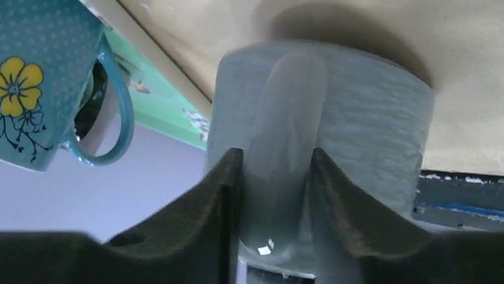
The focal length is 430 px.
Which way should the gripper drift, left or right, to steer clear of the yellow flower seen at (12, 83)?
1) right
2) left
1
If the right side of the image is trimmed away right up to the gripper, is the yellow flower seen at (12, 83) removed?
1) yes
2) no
2
